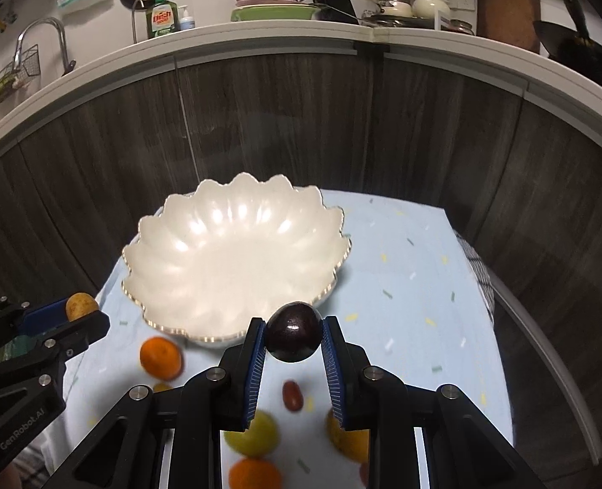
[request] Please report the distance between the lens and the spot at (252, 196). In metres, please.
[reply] 0.403m
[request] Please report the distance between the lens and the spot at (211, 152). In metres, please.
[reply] 0.512m
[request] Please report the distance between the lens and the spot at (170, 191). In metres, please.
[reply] 0.526m
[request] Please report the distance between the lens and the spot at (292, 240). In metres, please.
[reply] 0.375m
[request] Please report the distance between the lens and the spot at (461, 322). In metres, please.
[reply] 0.270m
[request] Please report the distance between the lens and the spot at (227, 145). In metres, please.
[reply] 0.519m
